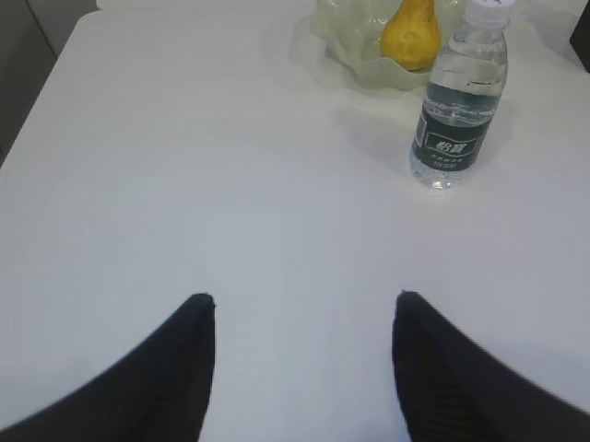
the cap alignment move from the tool axis (millimeters): right 130 / up 80
the bottle alignment move from the tool axis (millimeters): right 125 / up 46
